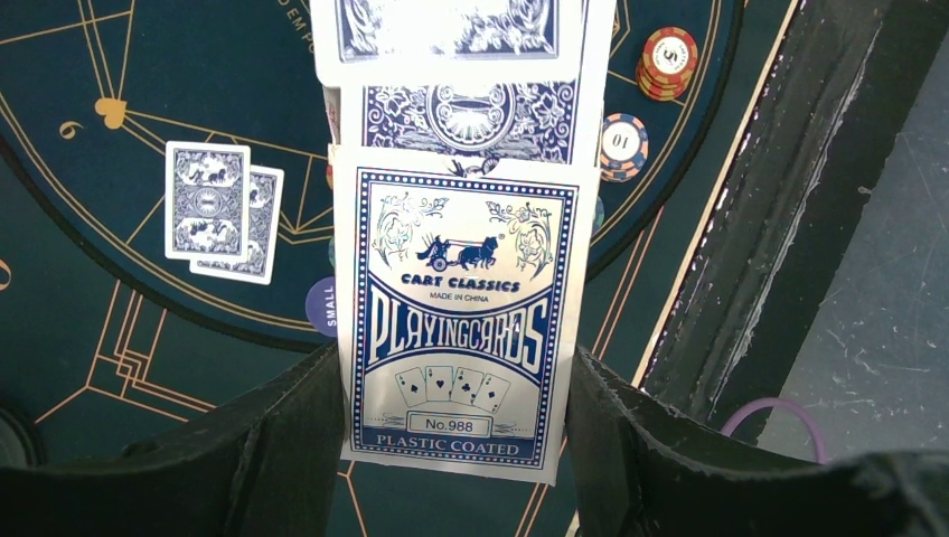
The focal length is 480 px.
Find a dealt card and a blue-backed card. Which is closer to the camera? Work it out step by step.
Dealt card: at (390, 41), depth ≈ 11.2 cm
Blue-backed card: at (206, 167), depth ≈ 35.8 cm
Comparison: 11.2 < 35.8
Closer: dealt card
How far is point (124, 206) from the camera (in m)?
0.360
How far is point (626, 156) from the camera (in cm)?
35.0
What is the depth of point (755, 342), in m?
0.389
